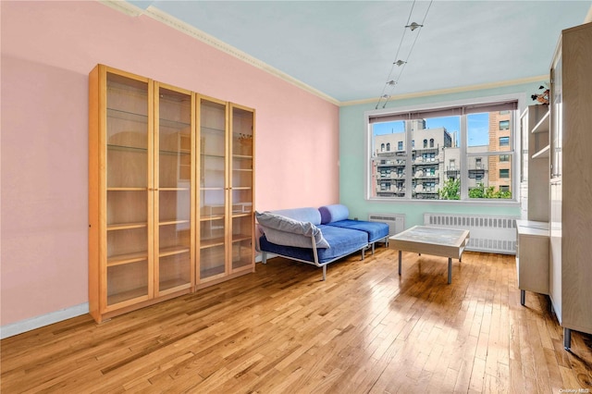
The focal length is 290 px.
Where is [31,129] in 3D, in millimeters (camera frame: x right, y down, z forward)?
(-2041, -518, 2254)

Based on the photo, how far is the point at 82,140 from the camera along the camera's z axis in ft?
8.26

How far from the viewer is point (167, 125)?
9.60 ft

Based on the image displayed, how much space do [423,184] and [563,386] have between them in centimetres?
420

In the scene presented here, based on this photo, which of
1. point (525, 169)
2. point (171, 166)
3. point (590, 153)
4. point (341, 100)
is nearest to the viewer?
point (590, 153)

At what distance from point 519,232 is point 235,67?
12.3 ft

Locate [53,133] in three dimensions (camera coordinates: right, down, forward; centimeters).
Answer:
(-196, -51, 236)

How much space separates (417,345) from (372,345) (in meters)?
0.32

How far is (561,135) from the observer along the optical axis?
2033 millimetres

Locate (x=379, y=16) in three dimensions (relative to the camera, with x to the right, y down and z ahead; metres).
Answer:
(0.83, -1.80, 2.90)

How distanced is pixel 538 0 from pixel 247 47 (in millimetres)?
3002

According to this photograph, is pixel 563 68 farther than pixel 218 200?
No

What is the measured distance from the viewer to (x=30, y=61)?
224 centimetres

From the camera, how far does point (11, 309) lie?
2193mm

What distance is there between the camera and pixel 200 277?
10.4 ft

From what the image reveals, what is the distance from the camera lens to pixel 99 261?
7.86ft

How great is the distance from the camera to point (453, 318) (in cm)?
251

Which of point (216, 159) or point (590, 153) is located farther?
point (216, 159)

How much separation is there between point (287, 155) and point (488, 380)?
3.77 m

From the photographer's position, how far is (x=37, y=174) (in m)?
2.29

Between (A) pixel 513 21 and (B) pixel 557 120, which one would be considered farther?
(A) pixel 513 21

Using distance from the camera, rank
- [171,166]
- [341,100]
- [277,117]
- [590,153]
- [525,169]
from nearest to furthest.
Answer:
1. [590,153]
2. [171,166]
3. [525,169]
4. [277,117]
5. [341,100]

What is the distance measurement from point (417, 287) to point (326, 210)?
231 centimetres
